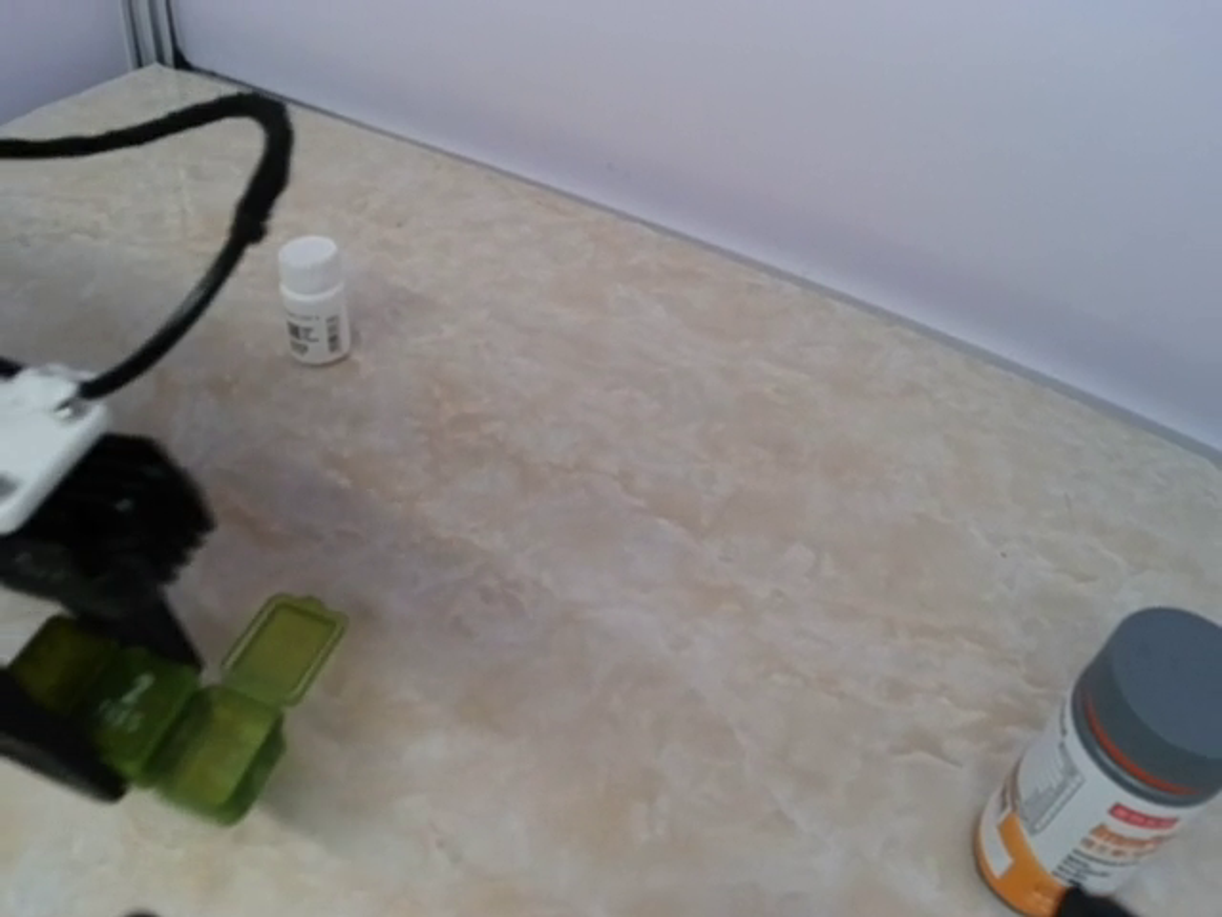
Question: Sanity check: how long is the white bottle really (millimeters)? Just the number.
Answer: 63

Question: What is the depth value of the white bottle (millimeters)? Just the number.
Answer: 453

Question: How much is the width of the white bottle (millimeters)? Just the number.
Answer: 31

